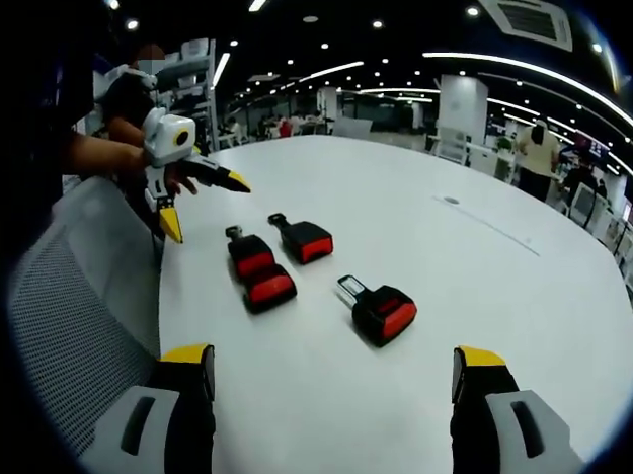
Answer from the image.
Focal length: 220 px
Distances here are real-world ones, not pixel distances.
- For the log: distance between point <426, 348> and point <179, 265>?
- approx. 13.8 inches
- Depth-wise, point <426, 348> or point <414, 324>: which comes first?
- point <426, 348>
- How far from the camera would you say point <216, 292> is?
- approx. 9.5 inches
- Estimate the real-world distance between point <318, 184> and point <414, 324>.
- approx. 17.0 inches
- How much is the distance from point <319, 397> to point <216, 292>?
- approx. 6.9 inches
